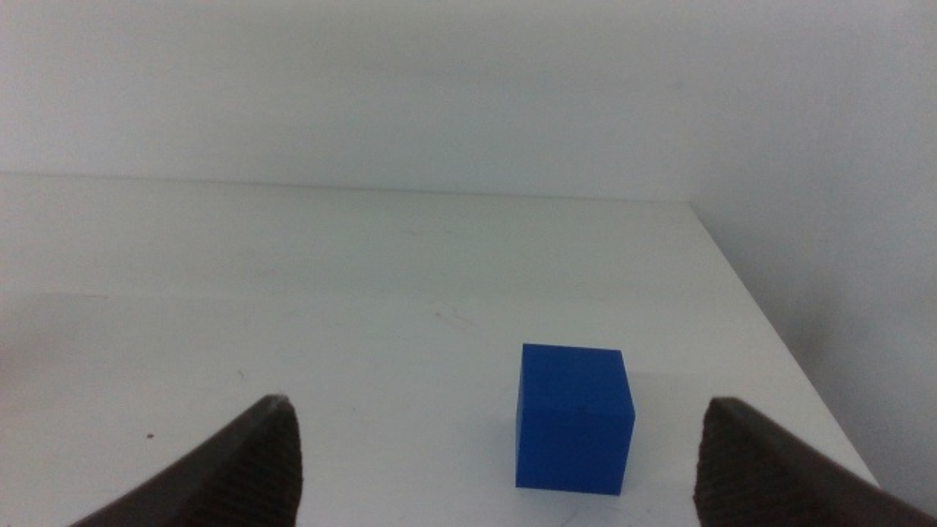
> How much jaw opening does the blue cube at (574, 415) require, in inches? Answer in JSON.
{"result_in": 1.9}
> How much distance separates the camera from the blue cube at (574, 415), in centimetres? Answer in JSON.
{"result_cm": 28.7}
